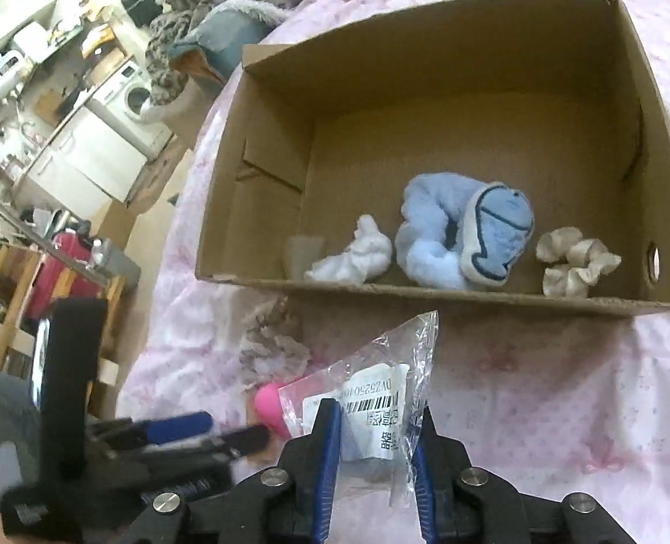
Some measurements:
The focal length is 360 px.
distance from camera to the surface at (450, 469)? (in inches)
2.9 in.

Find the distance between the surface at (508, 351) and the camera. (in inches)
7.5 in.

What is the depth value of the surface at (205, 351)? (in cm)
32.1 cm.

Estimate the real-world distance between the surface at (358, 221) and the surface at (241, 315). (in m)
0.132 m.

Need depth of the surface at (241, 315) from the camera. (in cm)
30.9 cm.

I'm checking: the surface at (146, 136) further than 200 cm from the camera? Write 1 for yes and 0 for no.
1

